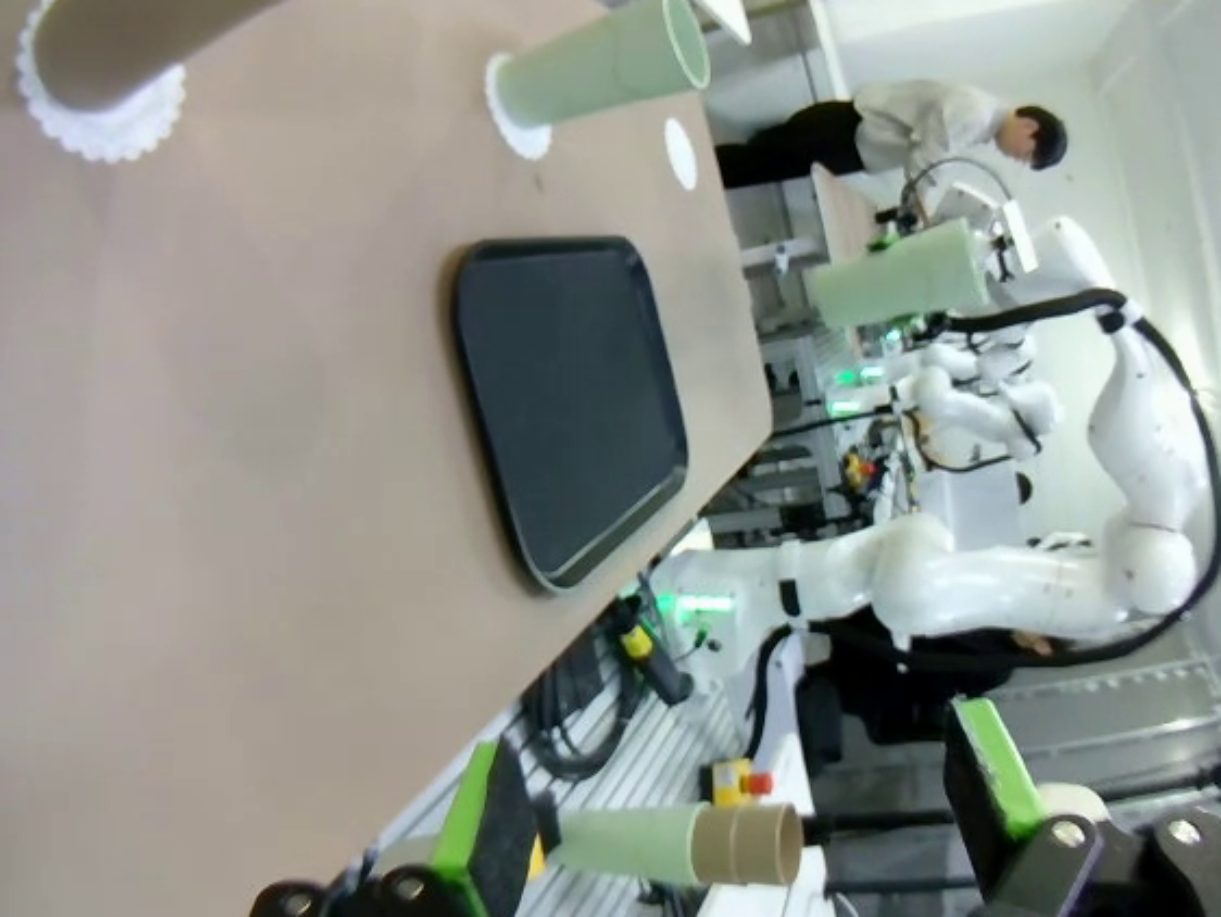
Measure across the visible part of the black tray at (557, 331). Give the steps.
True span ≈ 26.1 cm
Opposite edges: (535, 240), (611, 551)
Apparent span = √((611 - 535)² + (551 - 240)²) = 320 px
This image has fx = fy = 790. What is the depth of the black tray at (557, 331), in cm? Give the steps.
Distance = focal length · true span / apparent span = 790 · 26.1 / 320 = 64.4 cm
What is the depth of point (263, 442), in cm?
34.9
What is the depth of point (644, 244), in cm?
84.0
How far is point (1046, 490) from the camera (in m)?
4.267
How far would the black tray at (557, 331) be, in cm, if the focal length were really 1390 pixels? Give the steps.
Distance = focal length · true span / apparent span = 1390 · 26.1 / 320 = 113.4 cm
